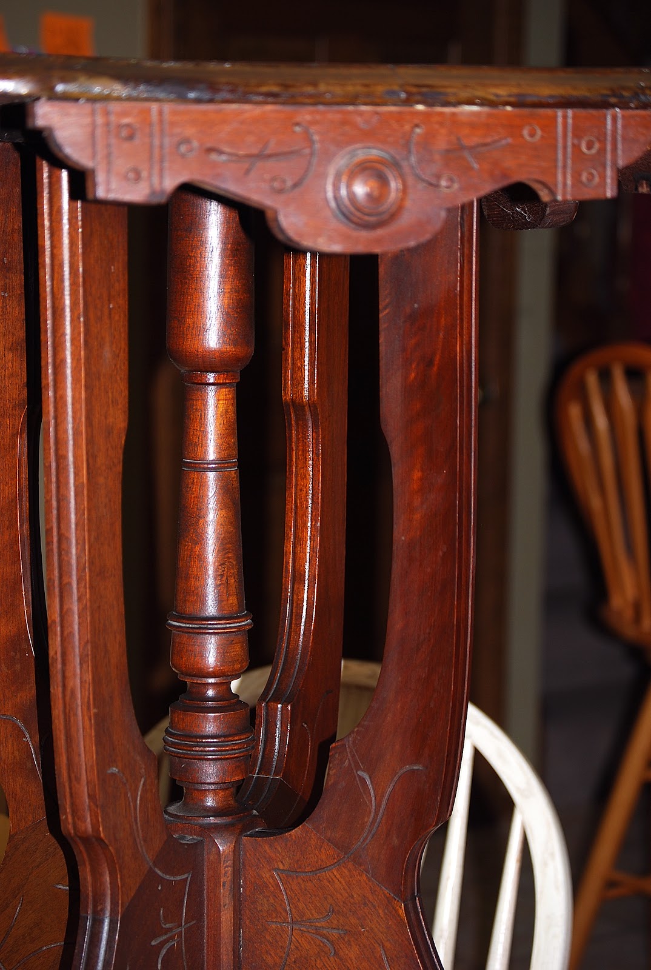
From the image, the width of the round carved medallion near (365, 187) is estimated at 4.2 cm.
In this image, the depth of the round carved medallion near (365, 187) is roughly 93.9 cm.
